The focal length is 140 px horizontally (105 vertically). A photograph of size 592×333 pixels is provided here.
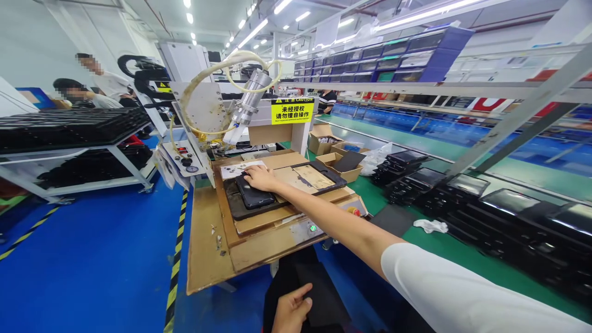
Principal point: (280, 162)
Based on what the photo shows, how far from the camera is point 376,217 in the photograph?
0.570 meters

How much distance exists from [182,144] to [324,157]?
65.2 cm

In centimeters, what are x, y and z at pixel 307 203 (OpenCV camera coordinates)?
(6.5, 12.9, 34.6)

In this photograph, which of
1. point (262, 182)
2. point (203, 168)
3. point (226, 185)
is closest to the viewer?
point (262, 182)

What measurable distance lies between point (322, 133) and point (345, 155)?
0.372 meters

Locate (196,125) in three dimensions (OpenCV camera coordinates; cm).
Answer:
(-24.2, -14.4, 41.6)

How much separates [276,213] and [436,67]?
42.42 inches

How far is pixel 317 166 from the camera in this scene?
604mm

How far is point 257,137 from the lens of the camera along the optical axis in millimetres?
770

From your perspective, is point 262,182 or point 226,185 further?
point 226,185

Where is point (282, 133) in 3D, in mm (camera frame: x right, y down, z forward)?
(10, -209, 795)

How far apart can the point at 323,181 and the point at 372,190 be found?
36.8 cm

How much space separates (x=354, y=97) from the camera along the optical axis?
24.058 feet

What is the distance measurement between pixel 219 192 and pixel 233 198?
137 millimetres

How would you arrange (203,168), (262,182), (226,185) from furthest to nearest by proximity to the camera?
(203,168) → (226,185) → (262,182)

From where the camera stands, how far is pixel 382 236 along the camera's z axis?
25.0cm

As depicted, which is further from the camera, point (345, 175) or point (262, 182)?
point (345, 175)

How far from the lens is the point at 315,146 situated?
101.5 cm

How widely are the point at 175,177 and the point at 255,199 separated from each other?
40.4 centimetres

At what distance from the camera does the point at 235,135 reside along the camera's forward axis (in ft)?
1.421

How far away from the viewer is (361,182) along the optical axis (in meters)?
0.796

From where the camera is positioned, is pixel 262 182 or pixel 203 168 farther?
pixel 203 168

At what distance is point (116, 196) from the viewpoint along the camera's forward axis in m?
1.620
